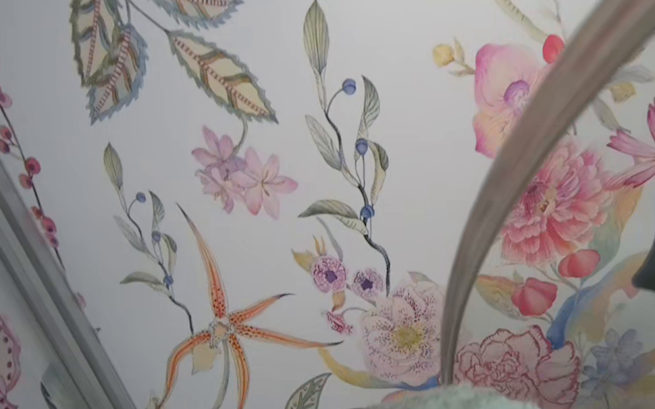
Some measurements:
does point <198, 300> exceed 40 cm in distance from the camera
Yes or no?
yes
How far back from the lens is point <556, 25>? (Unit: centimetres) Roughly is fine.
35 cm
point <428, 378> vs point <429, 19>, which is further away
point <428, 378>
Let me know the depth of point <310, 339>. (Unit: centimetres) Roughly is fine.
49 cm
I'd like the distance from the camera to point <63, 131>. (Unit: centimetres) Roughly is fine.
50 cm
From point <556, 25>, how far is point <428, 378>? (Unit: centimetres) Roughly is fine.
34 cm
